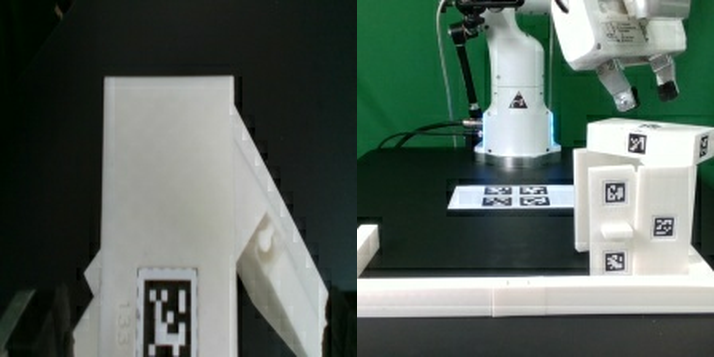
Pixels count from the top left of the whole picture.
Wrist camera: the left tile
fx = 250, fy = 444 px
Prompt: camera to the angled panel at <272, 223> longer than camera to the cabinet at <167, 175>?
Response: Yes.

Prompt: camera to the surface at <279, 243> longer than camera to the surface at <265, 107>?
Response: No.

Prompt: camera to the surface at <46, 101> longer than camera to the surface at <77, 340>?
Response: Yes.

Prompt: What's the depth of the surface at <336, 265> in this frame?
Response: 26.5 centimetres.

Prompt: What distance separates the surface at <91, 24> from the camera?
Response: 28.3 centimetres.

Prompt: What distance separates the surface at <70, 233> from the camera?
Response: 27.1 centimetres.

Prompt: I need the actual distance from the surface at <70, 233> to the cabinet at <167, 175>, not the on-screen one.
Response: 19.9 centimetres.

